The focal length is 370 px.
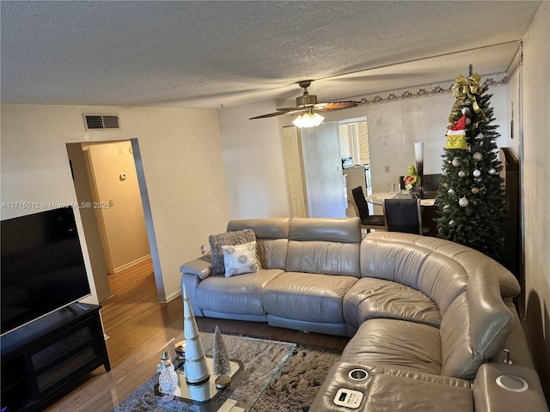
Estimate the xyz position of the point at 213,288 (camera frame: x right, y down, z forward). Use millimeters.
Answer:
(-636, 859, 3785)

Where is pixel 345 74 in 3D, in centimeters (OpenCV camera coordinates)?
(69, -129, 358)

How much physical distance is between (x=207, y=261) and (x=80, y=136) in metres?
1.85

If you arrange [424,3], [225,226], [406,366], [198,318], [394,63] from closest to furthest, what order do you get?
[424,3], [406,366], [394,63], [198,318], [225,226]

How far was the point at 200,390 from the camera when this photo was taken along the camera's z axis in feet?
7.53

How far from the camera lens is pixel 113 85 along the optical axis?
289cm

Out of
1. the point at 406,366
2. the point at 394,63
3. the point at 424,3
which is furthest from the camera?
the point at 394,63

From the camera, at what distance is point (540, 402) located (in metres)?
1.42

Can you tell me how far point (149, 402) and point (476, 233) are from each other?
10.0 ft

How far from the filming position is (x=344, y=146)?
9844mm

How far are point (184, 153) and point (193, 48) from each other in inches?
122

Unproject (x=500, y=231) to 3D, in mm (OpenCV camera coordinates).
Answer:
(2103, 236, 3408)

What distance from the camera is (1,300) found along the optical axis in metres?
2.64

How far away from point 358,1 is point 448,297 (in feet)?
6.45

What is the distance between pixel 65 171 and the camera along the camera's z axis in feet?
11.5

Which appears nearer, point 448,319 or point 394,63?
point 448,319

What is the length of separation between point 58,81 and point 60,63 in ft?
1.80

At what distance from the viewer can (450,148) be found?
127 inches

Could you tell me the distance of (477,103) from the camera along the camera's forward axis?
10.6 ft

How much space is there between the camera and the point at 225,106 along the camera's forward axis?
5.29 m

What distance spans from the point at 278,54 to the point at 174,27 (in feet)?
3.05

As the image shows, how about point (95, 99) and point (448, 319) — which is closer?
point (448, 319)

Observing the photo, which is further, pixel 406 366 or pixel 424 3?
pixel 406 366
